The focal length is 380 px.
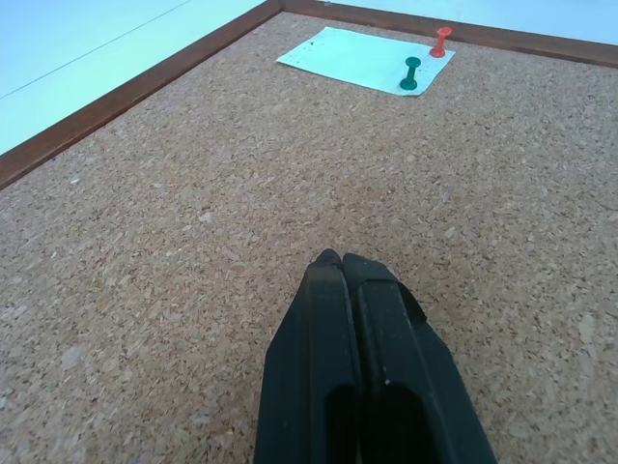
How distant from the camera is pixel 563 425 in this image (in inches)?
3.09

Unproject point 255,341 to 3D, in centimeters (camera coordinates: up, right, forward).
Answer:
(-2.7, -1.3, 9.5)

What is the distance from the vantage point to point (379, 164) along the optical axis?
0.445ft

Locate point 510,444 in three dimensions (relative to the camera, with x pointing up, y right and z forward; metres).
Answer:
(-0.043, 0.042, 0.077)

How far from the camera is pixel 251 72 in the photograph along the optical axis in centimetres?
18.8

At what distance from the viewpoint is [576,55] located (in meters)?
0.17

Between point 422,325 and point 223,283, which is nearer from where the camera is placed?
point 422,325

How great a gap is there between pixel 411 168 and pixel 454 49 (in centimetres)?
9.7

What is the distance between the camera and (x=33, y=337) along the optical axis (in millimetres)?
100

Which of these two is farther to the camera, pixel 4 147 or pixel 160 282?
pixel 4 147

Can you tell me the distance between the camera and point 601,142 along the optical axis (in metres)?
0.14

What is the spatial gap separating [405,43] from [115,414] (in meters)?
0.20

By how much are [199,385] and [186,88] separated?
144mm

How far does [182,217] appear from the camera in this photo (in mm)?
125

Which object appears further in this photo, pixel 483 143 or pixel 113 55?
pixel 113 55

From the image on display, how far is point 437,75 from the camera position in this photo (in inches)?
6.81

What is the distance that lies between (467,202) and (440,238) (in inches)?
0.72

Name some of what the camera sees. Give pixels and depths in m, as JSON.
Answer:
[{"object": "green note", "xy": [366, 60], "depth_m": 0.187}]
